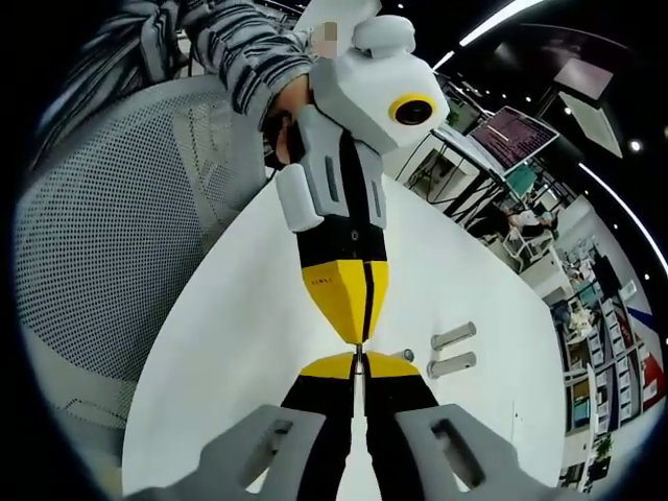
I need to know which is nearer the camera, the spot at pixel 290,120 or the spot at pixel 429,186. spot at pixel 290,120
Please tell me the depth of the spot at pixel 537,279 as seen from the camera. Give it in millimetres. 2365
Determine whether the spot at pixel 234,391 is positioned at a distance of less than 70 mm from the camera. (Y/N) N
